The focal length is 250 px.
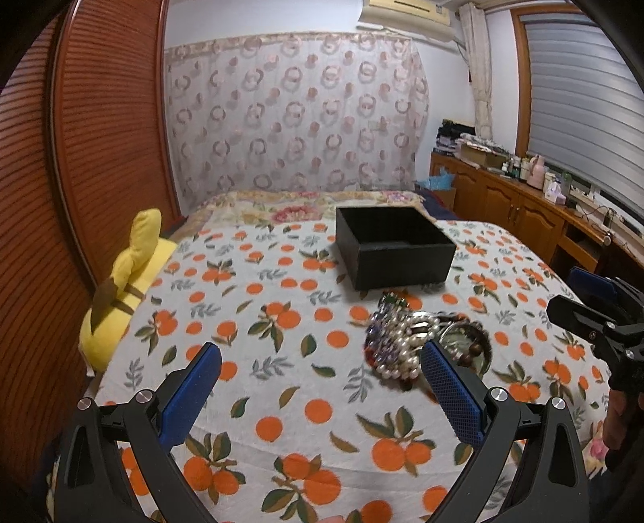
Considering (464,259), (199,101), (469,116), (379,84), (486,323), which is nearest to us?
(486,323)

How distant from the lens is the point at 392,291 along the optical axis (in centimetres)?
28.8

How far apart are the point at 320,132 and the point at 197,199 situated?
1.264 meters

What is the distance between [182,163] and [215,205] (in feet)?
3.559

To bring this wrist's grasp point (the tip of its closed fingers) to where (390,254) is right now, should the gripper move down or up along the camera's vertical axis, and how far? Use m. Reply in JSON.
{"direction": "up", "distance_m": 0.056}

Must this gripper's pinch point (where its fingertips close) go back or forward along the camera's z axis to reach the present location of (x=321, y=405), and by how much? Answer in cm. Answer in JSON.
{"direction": "forward", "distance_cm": 4.3}

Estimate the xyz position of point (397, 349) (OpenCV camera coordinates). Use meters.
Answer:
(0.062, 0.062, 0.189)

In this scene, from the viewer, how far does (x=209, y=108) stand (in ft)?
5.179

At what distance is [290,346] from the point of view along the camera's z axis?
22.2cm

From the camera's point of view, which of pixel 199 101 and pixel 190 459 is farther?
pixel 199 101

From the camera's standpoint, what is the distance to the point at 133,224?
0.421 metres

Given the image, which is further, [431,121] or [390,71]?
[431,121]

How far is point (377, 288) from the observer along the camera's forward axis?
29.1 cm

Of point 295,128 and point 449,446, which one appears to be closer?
point 449,446

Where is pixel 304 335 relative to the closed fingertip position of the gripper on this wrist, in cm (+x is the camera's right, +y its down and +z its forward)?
(-1.6, 2.5, 10.4)

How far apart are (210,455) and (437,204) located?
1541 mm

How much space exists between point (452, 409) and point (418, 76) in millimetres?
2515

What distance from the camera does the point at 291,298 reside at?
0.278m

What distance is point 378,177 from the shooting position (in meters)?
2.137

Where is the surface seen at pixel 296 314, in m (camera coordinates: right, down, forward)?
(-0.026, 0.042, 0.258)

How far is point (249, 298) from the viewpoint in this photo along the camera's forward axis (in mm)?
278

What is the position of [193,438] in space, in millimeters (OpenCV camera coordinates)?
(-98, 126, 140)

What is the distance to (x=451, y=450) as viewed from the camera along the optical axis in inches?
5.19

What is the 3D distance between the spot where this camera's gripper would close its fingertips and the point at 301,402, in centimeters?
8.2

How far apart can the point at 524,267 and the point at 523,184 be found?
152.9 centimetres

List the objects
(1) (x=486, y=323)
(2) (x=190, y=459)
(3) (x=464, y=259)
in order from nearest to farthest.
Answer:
(2) (x=190, y=459) → (1) (x=486, y=323) → (3) (x=464, y=259)

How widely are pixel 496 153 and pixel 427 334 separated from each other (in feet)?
6.283
